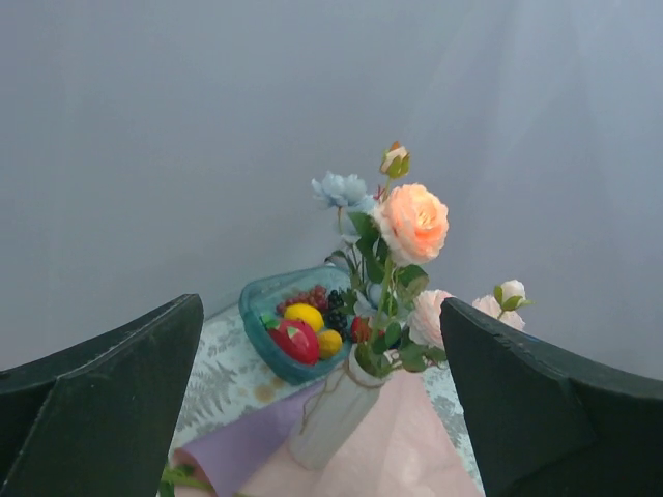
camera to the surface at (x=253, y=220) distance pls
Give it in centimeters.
Approximately 76.7 centimetres.

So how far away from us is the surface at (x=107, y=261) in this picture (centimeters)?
The depth is 53.6 centimetres.

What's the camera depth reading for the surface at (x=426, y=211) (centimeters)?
I'd say 37.6 centimetres.

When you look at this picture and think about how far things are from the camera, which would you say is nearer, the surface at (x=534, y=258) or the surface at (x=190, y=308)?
The surface at (x=190, y=308), it seems.

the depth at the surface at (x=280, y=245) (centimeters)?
It's about 92.7 centimetres away.

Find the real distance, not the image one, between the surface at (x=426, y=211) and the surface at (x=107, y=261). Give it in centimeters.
About 41.7 centimetres, straight-line.

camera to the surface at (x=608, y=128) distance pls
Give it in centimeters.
Around 80.2 centimetres.

